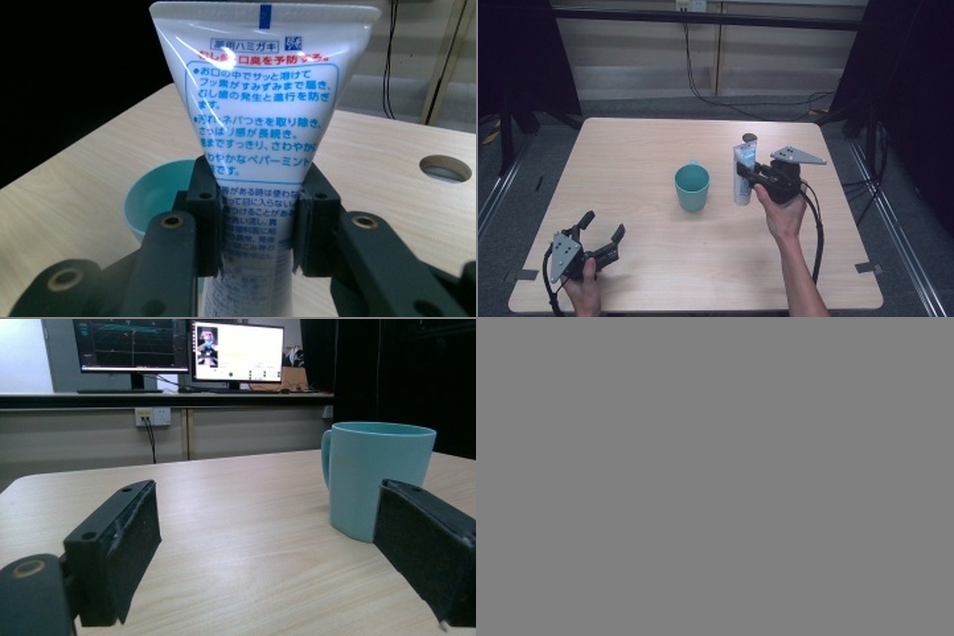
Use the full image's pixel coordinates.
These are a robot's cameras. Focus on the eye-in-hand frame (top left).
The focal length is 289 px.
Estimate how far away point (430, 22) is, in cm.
109.2
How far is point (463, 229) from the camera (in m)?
0.27
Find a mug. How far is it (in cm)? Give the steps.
Position in the image: (158, 198)
Edges: (126, 224), (187, 158)
Apparent size = √((187 - 126)² + (224 - 158)²) = 90 px
Actual size ≈ 7.9 cm
Depth = focal length · actual size / apparent size = 289 · 7.9 / 90 = 25.4 cm
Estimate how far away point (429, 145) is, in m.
0.36
